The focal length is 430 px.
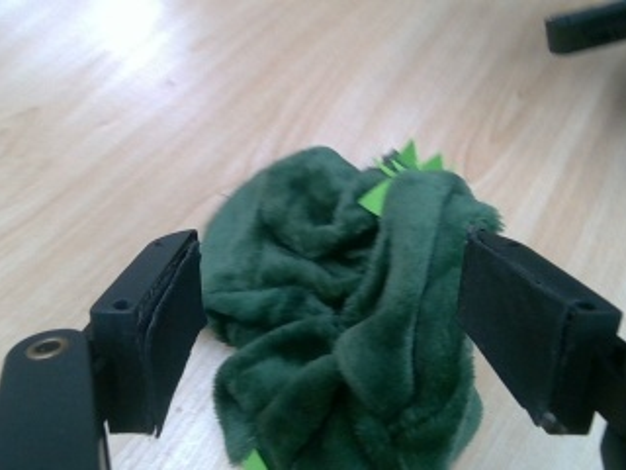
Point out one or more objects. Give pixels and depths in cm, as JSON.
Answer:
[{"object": "cloth", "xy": [341, 294], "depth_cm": 17.6}]

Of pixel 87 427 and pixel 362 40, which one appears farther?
pixel 362 40

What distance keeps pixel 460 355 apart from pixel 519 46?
0.952 feet

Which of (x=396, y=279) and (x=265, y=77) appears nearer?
(x=396, y=279)

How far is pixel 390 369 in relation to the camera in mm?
137

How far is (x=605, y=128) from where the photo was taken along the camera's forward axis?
0.982 ft

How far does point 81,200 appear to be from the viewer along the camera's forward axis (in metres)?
0.255

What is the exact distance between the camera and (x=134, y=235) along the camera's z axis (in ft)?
0.806

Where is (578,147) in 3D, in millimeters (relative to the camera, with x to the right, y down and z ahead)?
(175, -58, 291)

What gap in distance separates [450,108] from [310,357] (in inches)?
8.30

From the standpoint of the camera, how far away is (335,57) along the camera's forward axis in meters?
0.320

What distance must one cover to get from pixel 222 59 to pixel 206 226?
0.142 metres

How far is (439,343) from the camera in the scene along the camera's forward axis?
0.452 ft

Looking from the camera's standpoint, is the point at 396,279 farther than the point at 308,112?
No

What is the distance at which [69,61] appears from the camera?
1.007 ft

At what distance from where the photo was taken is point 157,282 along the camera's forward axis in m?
0.077

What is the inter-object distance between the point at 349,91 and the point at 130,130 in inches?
6.10

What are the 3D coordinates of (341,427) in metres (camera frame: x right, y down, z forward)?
(0.010, 0.068, 0.151)
